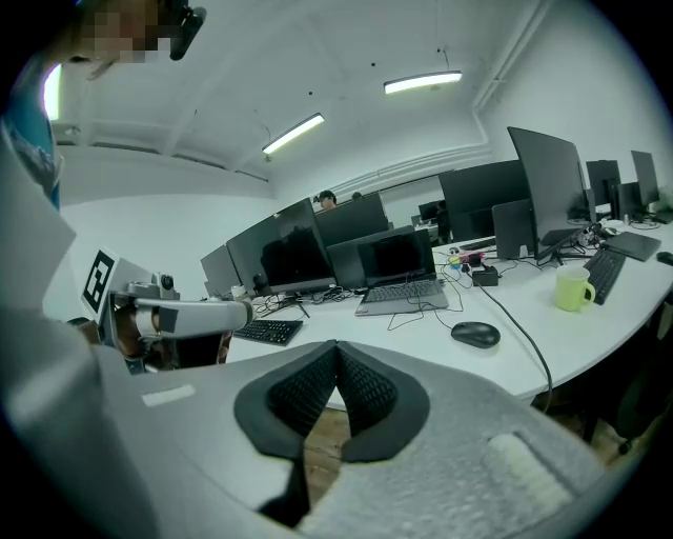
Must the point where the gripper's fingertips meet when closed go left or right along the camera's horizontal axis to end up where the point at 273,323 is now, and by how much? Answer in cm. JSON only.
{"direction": "left", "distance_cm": 25.7}

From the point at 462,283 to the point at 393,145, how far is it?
3.269 metres

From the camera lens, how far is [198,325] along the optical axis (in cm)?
9.5

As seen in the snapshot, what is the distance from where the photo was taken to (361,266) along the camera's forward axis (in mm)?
752

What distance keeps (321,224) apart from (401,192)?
3032 millimetres

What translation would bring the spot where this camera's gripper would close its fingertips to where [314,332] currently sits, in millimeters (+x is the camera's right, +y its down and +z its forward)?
(-70, 182, 420)

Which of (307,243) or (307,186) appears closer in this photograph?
(307,243)

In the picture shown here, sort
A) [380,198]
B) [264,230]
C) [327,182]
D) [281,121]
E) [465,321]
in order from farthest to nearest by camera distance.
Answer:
[327,182], [281,121], [380,198], [264,230], [465,321]

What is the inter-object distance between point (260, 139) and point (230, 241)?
305.2 centimetres

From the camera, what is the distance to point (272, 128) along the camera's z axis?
7.651 ft

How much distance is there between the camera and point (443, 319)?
373mm

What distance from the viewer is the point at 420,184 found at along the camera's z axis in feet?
9.858

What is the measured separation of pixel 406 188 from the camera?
10.292 feet

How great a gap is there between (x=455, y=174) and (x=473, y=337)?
0.774m

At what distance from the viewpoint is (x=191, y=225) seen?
198.6cm

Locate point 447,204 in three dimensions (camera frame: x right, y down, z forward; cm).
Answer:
(56.3, -30.7, 68.7)

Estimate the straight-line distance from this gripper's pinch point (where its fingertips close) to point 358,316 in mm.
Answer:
465

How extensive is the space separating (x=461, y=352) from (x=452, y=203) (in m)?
0.724

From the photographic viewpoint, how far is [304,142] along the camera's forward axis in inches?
121.75

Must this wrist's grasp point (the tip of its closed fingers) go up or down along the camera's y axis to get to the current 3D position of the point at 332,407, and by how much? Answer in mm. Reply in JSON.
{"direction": "down", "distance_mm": 221}

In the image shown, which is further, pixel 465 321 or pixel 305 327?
pixel 305 327

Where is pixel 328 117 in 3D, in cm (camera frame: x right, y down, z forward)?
(-17.2, -300.9, 254.5)

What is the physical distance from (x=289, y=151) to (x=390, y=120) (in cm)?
237.4

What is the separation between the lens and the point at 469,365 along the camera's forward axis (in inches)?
8.54

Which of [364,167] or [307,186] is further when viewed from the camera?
[307,186]

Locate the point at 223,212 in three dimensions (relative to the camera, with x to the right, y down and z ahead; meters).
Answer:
(-2.168, -1.007, 2.573)

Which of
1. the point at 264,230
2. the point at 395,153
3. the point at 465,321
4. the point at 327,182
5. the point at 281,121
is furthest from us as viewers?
the point at 327,182
